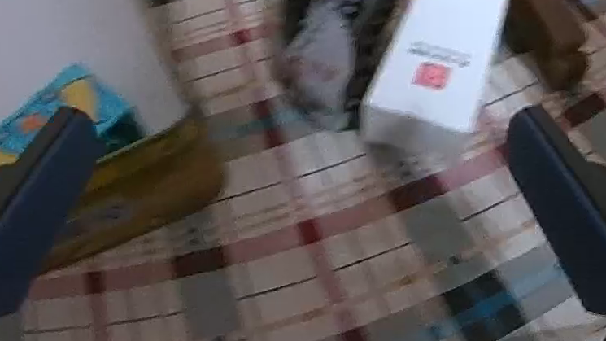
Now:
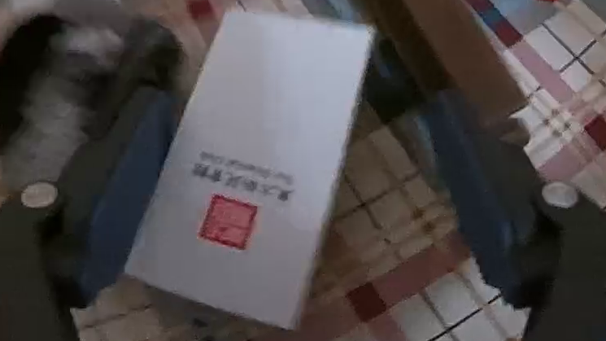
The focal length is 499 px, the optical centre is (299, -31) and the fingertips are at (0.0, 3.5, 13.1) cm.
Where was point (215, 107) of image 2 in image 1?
[422, 21]
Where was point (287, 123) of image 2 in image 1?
[465, 29]
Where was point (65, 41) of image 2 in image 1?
out of view
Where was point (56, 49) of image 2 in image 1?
out of view
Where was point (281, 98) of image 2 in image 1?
[461, 18]
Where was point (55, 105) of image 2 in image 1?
[327, 15]
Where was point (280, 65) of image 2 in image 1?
[459, 3]
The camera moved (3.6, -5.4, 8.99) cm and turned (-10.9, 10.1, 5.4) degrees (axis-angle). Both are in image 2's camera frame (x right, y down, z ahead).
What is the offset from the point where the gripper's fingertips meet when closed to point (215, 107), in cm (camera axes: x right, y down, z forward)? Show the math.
In image 1: (422, 21)
Lens distortion: small
Corrected for the turn = (422, 21) rotated by (10.9, -10.1, -5.4) degrees = (331, -82)
Parallax in y = -82 - 107 = -189 px
Pixels from centre = -82 - (-31) = -51 px
Depth = (focal length · move down - pixels from centre · move ahead) / parallax = (499 · (-5.4) - (-51) · 8.99) / (-189) = (-2694.6 - (-458.49)) / (-189) = -2236.11 / (-189) = 11.8 cm
Right of the camera = (x - centre x) · depth / focal length = (215 - 299) · 11.8 / 499 = -2.0 cm
Down from the camera = (y - centre y) · depth / focal length = (107 - (-31)) · 11.8 / 499 = 3.3 cm
Offset = (right, down, depth) - fingertips = (-2.0, 3.3, 11.8) - (0.0, 3.5, 13.1) = (-2.0, -0.2, -1.3) cm
Would the fingertips close on that exact spot? maybe
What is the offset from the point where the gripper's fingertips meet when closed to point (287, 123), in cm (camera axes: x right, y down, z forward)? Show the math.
In image 1: (465, 29)
Lens distortion: small
Corrected for the turn = (465, 29) rotated by (10.9, -10.1, -5.4) degrees = (372, -78)
Parallax in y = -78 - 123 = -201 px
Pixels from centre = -78 - (-31) = -47 px
Depth = (focal length · move down - pixels from centre · move ahead) / parallax = (499 · (-5.4) - (-47) · 8.99) / (-201) = (-2694.6 - (-422.53)) / (-201) = -2272.07 / (-201) = 11.3 cm
Right of the camera = (x - centre x) · depth / focal length = (287 - 299) · 11.3 / 499 = -0.3 cm
Down from the camera = (y - centre y) · depth / focal length = (123 - (-31)) · 11.3 / 499 = 3.5 cm
Offset = (right, down, depth) - fingertips = (-0.3, 3.5, 11.3) - (0.0, 3.5, 13.1) = (-0.3, 0.0, -1.8) cm
Would the fingertips close on that exact spot? yes
